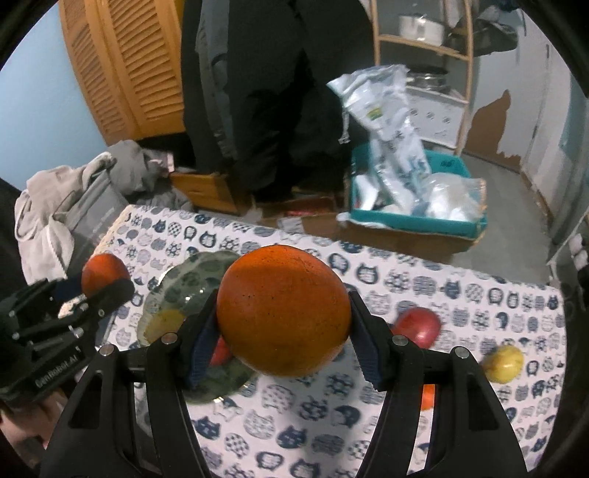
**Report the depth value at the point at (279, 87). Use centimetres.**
Roughly 40.5 cm

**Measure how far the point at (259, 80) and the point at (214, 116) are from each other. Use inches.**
Roughly 6.9 in

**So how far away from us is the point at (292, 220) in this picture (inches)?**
Roughly 28.4 in

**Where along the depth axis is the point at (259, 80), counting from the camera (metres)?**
Roughly 0.386 m

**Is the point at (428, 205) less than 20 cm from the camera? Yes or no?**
No

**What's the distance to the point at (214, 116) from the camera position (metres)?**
Roughly 0.504 m

